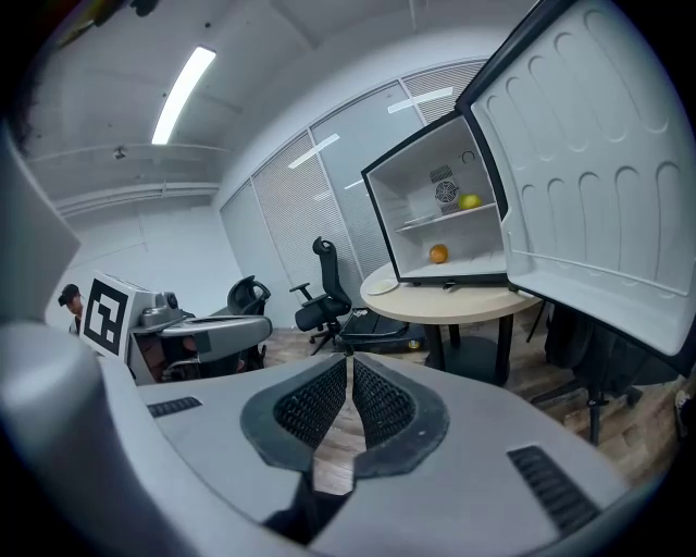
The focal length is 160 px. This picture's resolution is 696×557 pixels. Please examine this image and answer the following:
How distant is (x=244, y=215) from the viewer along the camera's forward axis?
221.3cm

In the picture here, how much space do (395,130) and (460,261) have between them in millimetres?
1457

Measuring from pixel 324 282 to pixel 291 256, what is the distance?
70.1cm

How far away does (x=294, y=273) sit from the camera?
2127 mm

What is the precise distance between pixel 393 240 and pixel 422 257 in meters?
0.20

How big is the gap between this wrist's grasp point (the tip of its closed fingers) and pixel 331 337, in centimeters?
167.8

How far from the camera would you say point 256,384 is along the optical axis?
6.4 cm

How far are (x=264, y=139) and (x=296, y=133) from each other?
586 mm

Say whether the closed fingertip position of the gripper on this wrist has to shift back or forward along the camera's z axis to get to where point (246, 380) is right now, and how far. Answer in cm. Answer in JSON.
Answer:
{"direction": "back", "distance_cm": 4.1}

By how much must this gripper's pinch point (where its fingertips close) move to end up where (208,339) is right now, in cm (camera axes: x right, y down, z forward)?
(-11.2, 0.2, 0.1)

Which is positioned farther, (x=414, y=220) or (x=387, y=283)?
(x=387, y=283)

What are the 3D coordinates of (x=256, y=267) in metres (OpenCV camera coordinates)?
(-1.502, -0.129, 2.415)

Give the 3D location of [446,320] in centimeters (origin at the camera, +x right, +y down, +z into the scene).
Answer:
(24.0, 11.3, 36.9)

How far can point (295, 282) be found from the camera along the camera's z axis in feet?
7.10

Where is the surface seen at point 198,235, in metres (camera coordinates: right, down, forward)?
(-2.577, -0.674, 2.167)

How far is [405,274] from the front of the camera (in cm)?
61.6

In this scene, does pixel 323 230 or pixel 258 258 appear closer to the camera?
pixel 323 230

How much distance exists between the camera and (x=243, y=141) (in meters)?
1.83

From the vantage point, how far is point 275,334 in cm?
245.1

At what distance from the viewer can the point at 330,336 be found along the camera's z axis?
1.64 metres

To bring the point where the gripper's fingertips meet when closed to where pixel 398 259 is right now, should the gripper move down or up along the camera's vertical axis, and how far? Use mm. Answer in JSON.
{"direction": "up", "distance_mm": 113}

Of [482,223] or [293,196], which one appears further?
[293,196]

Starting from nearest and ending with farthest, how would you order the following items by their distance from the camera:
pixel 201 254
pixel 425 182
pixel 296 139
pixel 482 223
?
pixel 482 223 < pixel 425 182 < pixel 296 139 < pixel 201 254

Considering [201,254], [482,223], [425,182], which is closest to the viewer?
[482,223]

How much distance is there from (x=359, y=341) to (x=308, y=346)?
2.647 ft

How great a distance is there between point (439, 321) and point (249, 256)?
278.3 centimetres

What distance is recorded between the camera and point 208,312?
81.99 inches
